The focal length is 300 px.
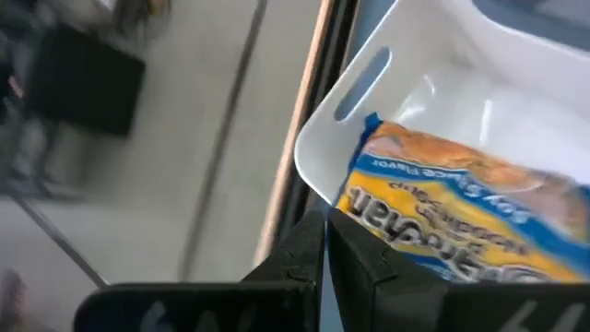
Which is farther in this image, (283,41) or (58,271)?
(58,271)

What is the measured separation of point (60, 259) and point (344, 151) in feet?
9.329

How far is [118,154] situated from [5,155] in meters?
0.678

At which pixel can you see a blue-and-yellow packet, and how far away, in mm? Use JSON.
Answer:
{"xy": [470, 217], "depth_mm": 133}

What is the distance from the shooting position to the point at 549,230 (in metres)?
0.128

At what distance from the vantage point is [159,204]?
1805 mm

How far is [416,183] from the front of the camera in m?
0.144

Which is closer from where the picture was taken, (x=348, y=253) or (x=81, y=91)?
(x=348, y=253)

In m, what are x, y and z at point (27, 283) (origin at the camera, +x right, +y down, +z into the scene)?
(-2.237, 0.949, 2.447)

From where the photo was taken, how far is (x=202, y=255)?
1.534 m

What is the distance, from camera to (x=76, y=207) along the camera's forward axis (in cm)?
236.8

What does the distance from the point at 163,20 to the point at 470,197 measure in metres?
2.618

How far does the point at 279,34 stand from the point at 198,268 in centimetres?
127.9

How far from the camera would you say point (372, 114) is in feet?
0.664

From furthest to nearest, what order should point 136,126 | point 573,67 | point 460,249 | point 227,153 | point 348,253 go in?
point 136,126 → point 227,153 → point 573,67 → point 460,249 → point 348,253

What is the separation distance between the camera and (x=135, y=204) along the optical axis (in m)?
1.948

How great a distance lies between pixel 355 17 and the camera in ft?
0.909

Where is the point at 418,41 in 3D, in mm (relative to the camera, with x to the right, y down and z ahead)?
(78, -83, 192)
